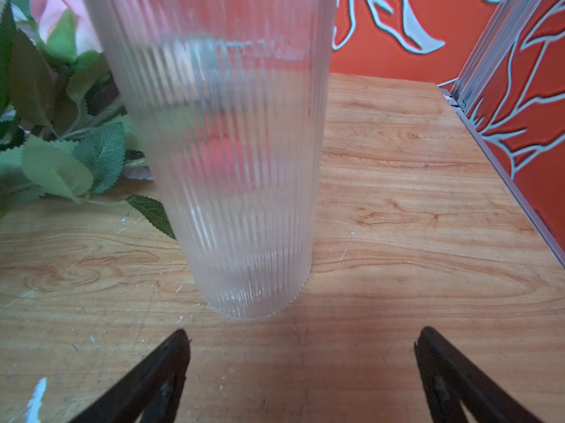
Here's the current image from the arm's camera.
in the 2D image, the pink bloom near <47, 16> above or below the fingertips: above
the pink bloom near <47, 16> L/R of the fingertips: left
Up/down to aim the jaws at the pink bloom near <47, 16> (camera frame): up
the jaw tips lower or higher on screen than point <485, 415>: higher
